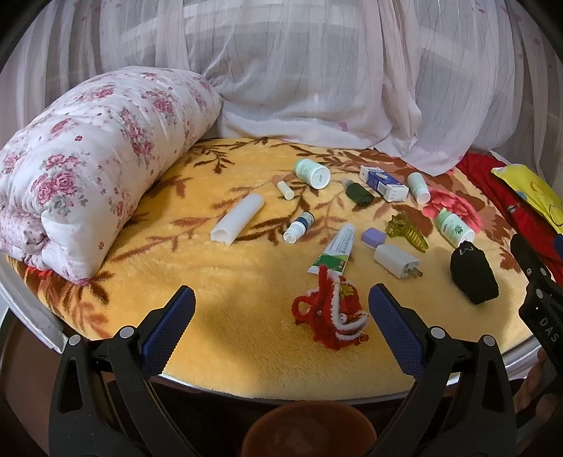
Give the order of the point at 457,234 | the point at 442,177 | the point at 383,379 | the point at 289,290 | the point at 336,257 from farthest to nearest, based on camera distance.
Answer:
the point at 442,177 > the point at 457,234 > the point at 336,257 > the point at 289,290 > the point at 383,379

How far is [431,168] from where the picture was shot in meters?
0.512

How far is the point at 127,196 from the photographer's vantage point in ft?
0.823

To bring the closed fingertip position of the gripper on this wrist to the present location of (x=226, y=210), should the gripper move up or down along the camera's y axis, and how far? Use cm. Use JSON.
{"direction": "up", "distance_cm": 6.5}

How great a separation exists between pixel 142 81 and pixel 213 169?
0.269 m

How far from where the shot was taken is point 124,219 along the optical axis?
0.837 feet

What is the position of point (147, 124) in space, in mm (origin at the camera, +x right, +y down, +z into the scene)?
(-230, -175, 280)

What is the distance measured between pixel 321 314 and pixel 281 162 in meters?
0.413

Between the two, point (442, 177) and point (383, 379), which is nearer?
point (383, 379)

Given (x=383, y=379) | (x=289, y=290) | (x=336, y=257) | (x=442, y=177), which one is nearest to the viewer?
(x=383, y=379)

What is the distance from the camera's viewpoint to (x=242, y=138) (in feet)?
2.132

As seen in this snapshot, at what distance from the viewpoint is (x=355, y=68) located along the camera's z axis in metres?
0.451

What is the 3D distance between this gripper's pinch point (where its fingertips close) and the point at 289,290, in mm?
87

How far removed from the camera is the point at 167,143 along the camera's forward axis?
0.350 meters

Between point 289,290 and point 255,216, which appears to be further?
point 255,216

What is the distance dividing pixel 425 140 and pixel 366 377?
677 millimetres

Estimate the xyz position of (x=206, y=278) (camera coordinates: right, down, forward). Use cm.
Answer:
(-8.1, 5.3, 21.3)

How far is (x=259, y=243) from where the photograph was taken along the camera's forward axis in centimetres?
27.9

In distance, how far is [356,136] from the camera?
59.0 cm

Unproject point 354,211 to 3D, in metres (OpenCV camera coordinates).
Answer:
(0.125, -0.031, 0.366)

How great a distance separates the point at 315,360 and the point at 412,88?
66.6cm

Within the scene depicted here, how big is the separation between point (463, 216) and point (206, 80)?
2.692ft

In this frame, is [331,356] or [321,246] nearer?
[331,356]

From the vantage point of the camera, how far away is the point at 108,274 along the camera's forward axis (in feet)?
0.634

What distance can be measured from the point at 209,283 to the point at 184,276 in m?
0.033

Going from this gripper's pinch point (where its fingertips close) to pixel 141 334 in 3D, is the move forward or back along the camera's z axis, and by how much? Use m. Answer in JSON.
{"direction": "back", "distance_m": 0.066}

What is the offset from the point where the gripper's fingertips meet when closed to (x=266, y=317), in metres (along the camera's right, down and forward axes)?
(-0.016, 0.047, 0.055)
